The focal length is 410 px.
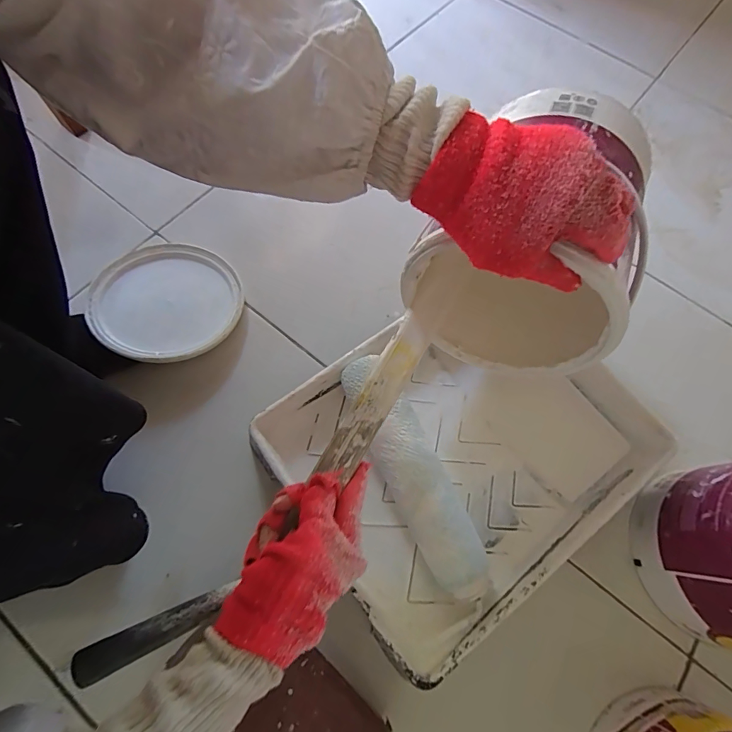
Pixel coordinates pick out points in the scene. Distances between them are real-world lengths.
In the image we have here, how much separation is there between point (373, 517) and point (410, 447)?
0.086 m

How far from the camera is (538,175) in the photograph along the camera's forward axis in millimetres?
230

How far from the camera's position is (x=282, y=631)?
0.255 m

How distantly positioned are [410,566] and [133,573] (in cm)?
31.9

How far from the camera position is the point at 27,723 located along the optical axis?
0.715 feet

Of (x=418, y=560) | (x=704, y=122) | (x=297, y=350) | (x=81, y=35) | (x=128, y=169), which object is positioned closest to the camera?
(x=81, y=35)

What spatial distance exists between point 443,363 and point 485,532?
19.0 cm

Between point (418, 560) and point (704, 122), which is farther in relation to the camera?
point (704, 122)

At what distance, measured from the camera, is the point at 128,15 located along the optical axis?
223 mm

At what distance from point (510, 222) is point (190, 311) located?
1.336 feet

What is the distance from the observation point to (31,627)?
406 mm

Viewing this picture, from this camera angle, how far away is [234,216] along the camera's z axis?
599 millimetres

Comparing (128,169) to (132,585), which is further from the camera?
(128,169)

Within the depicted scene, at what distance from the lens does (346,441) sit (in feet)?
1.084

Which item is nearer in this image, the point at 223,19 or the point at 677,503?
the point at 223,19

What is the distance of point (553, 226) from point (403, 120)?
4.12 inches

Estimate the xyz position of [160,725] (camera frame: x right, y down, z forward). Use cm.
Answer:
(-11.1, 19.4, 22.2)

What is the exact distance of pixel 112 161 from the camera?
62.4 centimetres

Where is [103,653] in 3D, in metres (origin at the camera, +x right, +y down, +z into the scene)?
(-0.191, 0.209, 0.300)

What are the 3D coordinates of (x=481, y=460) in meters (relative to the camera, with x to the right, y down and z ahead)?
(0.126, 0.103, 0.450)

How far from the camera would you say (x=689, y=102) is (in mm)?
740

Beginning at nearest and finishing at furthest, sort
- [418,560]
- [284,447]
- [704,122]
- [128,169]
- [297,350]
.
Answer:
[418,560] < [284,447] < [297,350] < [128,169] < [704,122]
